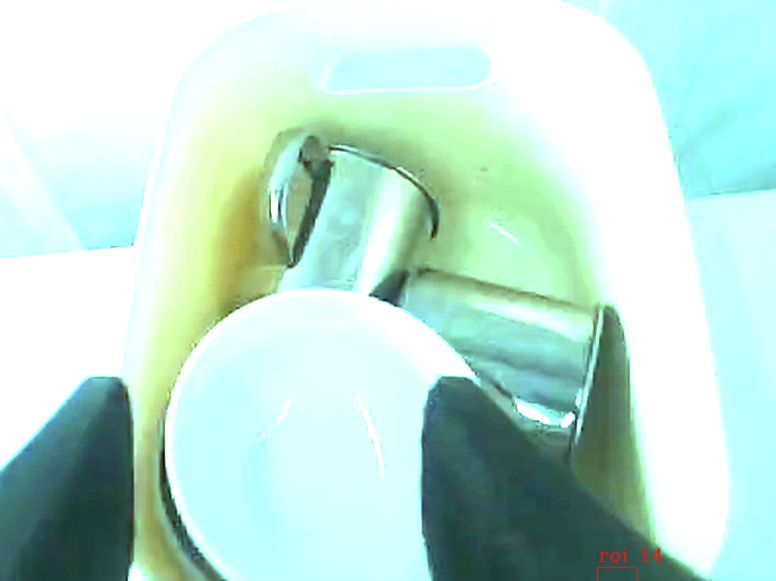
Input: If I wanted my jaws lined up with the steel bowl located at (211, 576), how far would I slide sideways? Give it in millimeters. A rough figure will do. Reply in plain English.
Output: 17 millimetres left to line up with the steel bowl located at (211, 576).
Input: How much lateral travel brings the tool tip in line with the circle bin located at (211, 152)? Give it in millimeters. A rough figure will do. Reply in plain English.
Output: Looks like 23 millimetres left.
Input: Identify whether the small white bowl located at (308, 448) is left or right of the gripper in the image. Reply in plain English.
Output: Should be right.
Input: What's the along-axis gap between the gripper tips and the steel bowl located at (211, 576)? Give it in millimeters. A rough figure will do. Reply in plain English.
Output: Around 128 millimetres to go.
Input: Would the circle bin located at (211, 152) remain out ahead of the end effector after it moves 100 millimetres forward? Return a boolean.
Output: true
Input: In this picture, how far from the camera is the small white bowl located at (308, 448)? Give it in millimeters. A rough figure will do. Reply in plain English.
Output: Maybe 318 millimetres.
